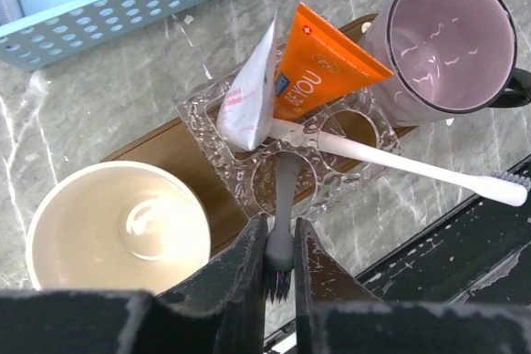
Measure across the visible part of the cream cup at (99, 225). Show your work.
Actual size ≈ 7.8 cm
Opposite edges: (31, 223), (209, 229)
Size in the image = √((209 - 31)² + (229 - 223)²) = 178 px
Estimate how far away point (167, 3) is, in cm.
28.1
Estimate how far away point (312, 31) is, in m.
0.160
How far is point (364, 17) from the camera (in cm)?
31.7
